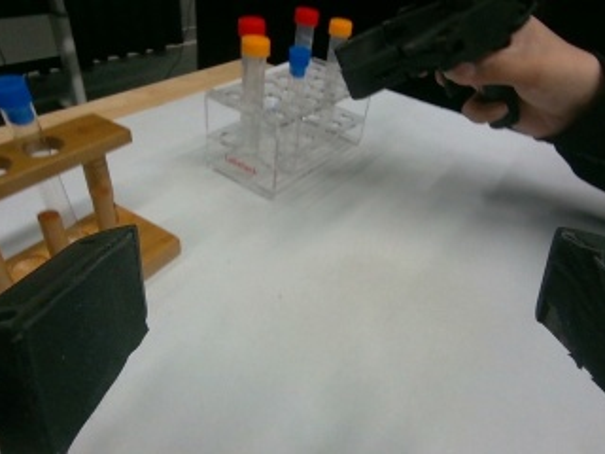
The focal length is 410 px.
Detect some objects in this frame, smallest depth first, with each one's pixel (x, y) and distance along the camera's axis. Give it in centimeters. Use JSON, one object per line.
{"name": "test tube with orange cap", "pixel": [256, 50], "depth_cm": 30.5}
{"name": "test tube with blue cap", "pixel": [299, 55], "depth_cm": 31.0}
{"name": "test tube with red cap", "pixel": [246, 23], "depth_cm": 32.5}
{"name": "test tube with red cap", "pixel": [307, 17], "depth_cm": 37.7}
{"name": "clear plastic test tube rack", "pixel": [335, 129], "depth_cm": 41.6}

